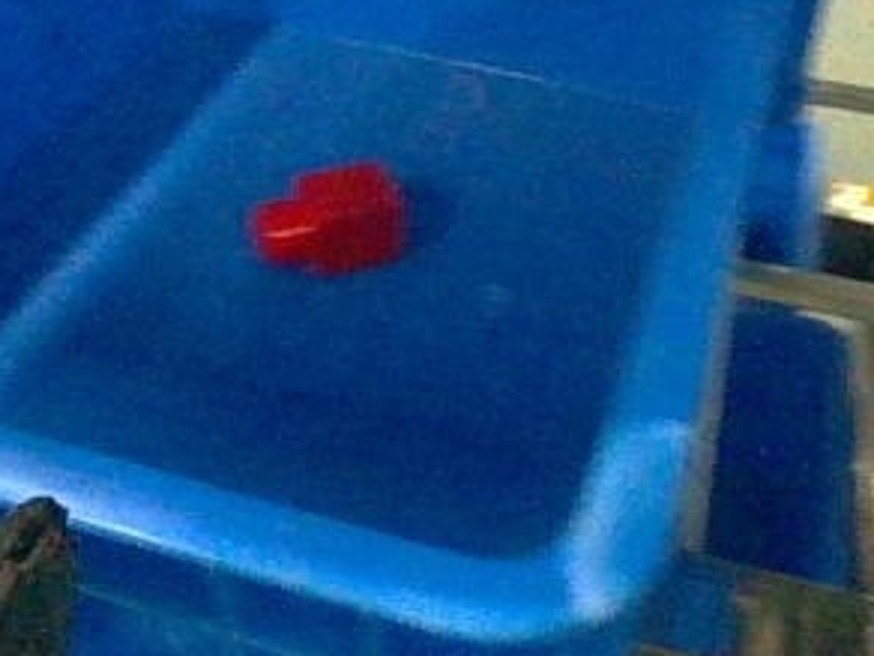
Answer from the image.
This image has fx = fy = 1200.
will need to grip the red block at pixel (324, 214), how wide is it About 43 millimetres
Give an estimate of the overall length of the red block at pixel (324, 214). About 64 millimetres
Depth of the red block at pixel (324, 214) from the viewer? About 491 millimetres
